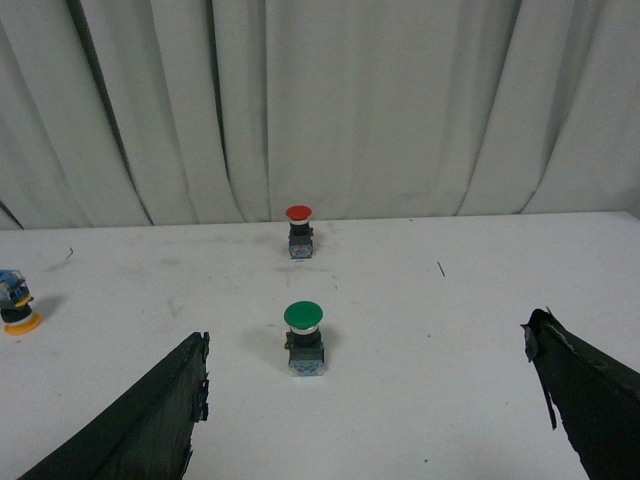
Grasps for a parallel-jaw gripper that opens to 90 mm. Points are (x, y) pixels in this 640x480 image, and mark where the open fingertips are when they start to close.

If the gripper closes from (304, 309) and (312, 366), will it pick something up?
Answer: Yes

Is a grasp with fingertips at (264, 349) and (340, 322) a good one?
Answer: Yes

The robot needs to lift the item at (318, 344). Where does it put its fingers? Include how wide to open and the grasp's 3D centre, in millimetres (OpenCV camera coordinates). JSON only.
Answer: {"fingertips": [[276, 336], [332, 335]], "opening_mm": 57, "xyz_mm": [-16, 92, 402]}

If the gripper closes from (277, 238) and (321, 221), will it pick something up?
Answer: Yes

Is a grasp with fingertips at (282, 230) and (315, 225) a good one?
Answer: Yes

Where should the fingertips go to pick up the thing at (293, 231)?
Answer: [[280, 230], [318, 228]]

